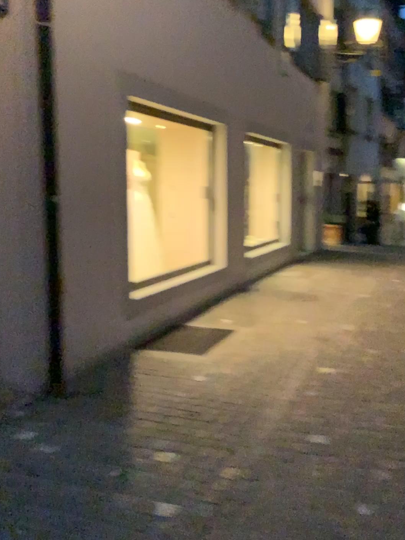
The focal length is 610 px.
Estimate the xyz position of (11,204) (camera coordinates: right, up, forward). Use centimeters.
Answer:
(-118, 41, 379)

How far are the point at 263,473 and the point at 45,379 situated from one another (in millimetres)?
1780

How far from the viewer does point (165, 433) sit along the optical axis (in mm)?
3339

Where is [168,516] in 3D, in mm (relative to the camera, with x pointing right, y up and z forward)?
(-137, -1001, 2547)

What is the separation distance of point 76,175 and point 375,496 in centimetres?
291

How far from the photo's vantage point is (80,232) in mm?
4462

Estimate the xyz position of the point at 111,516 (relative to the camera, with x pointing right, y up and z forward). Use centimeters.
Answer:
(-37, -99, 253)

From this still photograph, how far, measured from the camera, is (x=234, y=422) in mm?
3492

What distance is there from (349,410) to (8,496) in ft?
6.31

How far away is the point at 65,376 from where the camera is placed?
4290 mm

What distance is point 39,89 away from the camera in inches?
156

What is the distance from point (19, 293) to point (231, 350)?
1.83m

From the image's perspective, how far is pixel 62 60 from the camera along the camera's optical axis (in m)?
4.14

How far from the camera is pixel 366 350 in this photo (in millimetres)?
4746

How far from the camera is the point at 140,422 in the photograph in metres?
3.49

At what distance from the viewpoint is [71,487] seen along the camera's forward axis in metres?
2.73
